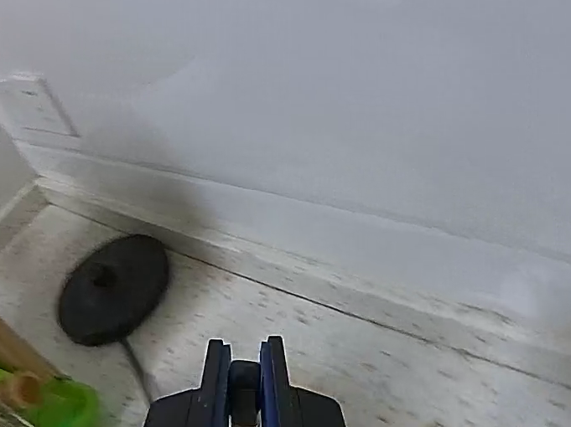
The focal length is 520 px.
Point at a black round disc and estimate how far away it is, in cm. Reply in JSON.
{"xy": [111, 293], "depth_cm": 58.2}
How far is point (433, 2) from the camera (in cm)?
21.0
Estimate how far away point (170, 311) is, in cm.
55.4
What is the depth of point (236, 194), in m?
0.462
